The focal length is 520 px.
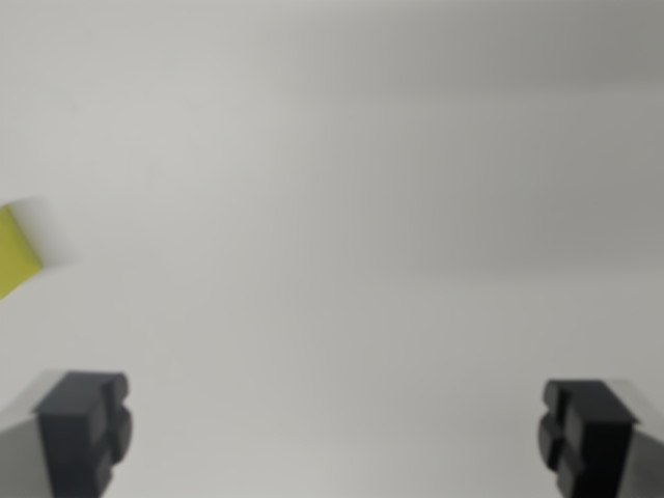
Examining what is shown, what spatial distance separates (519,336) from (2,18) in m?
0.414

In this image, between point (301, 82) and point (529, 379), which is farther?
point (529, 379)

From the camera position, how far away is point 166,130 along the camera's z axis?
356mm

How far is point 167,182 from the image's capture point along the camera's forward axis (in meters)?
0.367

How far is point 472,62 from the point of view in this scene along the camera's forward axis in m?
0.335

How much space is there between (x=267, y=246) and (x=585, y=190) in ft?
0.733

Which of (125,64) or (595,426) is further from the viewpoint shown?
(125,64)

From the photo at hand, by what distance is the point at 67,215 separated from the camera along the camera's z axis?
378mm

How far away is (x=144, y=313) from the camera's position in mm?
401

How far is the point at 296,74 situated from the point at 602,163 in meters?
0.211

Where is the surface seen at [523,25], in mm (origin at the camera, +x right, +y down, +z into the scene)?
(113, -139, 327)

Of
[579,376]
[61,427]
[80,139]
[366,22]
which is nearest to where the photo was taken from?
[61,427]

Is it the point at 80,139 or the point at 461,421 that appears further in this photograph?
the point at 461,421

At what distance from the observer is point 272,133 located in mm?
354

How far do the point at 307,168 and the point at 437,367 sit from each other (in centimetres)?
18.2

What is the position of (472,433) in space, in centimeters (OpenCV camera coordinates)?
(10.6, 14.6, 42.2)

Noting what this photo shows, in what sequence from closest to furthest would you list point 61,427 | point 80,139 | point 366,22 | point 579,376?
point 61,427 → point 366,22 → point 80,139 → point 579,376

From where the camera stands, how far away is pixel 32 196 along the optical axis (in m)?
0.375

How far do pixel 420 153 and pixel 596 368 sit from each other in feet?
0.699

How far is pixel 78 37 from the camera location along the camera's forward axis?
13.34 inches

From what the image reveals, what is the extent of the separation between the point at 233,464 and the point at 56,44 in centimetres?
34.1

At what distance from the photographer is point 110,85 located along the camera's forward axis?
0.348 m

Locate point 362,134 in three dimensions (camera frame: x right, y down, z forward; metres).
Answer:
(0.015, -0.078, 0.352)
